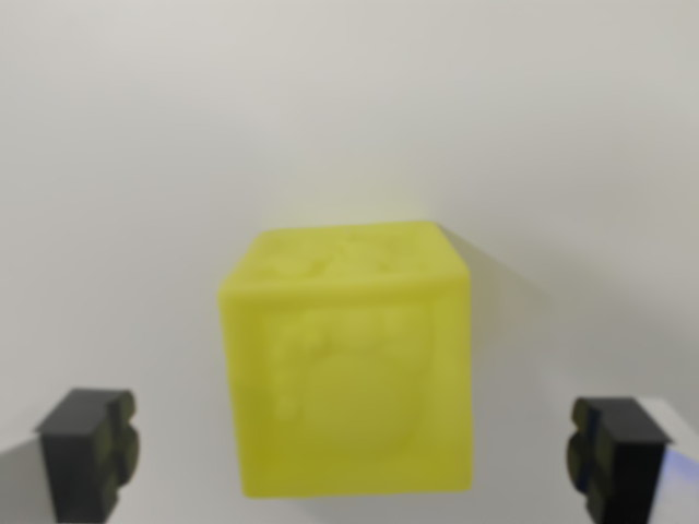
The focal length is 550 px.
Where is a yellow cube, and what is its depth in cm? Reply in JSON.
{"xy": [345, 317], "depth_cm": 11.6}
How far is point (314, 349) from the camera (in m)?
0.118
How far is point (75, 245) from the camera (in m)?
0.165
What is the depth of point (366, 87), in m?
0.151
